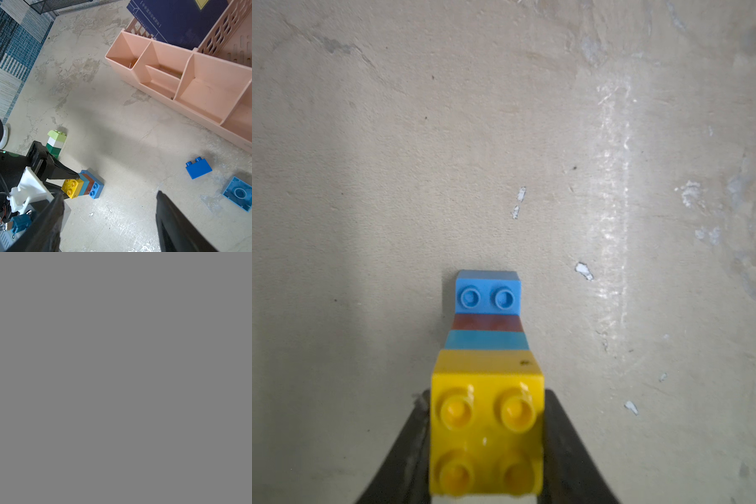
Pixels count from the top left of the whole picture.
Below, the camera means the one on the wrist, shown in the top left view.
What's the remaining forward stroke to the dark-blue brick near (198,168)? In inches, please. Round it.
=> Close to 4 inches.
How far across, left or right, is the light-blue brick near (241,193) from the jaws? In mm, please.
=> Close to 187 millimeters to the right.
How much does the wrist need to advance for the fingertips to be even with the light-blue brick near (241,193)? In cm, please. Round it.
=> 8 centimeters forward.
